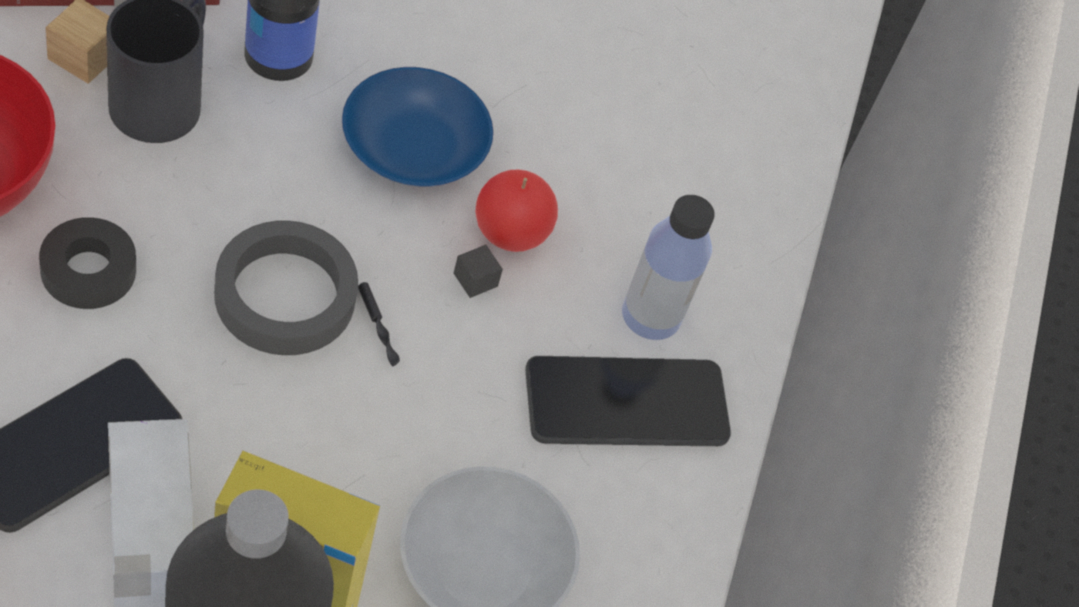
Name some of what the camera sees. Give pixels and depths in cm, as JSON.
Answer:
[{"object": "phone", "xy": [626, 401], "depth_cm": 134.5}]

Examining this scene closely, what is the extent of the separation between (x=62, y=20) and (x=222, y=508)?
518 millimetres

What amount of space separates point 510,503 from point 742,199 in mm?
356

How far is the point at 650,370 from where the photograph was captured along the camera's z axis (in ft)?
4.474

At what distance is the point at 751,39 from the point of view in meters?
1.582

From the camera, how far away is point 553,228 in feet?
4.577

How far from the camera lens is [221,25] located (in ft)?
4.878

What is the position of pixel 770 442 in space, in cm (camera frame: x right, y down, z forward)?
(26.2, 15.8, 208.9)

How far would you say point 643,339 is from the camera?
138.9 centimetres

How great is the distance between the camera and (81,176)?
4.529 feet

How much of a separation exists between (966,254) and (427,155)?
0.420 metres

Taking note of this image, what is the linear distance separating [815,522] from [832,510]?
2.56 inches

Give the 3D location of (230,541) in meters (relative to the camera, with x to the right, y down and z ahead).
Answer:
(-0.153, 0.118, 0.911)

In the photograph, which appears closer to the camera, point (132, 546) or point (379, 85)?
point (132, 546)

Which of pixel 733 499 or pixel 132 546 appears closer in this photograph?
pixel 132 546

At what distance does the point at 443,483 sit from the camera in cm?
125.5

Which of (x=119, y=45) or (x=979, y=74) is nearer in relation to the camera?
(x=119, y=45)

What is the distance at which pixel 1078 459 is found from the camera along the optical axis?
225.0 centimetres
